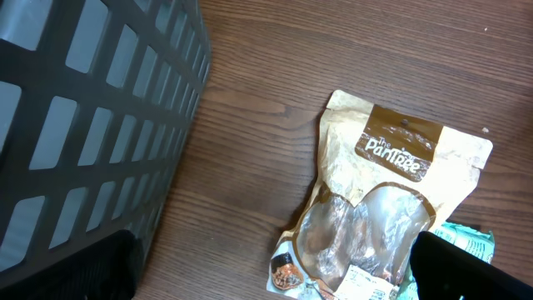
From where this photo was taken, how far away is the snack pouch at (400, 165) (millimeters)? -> Approx. 259mm.
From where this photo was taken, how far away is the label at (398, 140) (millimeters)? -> Approx. 261mm.
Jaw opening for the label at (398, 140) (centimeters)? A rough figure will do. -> Approx. 7cm.
